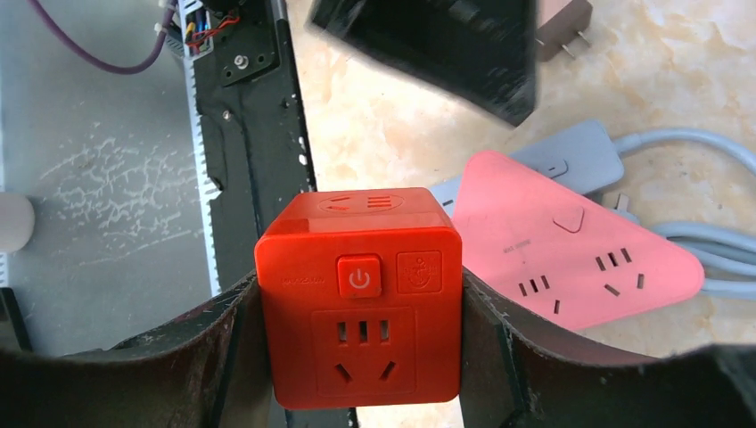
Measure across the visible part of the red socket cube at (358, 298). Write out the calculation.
Actual size ≈ 5.7 cm
Opposite edges: (263, 302), (461, 294)
Size in pixels = √((461 − 263)² + (302 − 294)²) = 198 px
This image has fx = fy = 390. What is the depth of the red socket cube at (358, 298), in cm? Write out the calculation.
Distance = focal length × actual size ÷ size in pixels = 390 × 5.7 ÷ 198 = 11.2 cm
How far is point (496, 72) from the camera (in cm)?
12.6
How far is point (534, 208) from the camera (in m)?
0.220
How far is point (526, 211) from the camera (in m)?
0.222
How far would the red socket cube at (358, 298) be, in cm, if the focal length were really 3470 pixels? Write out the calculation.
Distance = focal length × actual size ÷ size in pixels = 3470 × 5.7 ÷ 198 = 99.9 cm
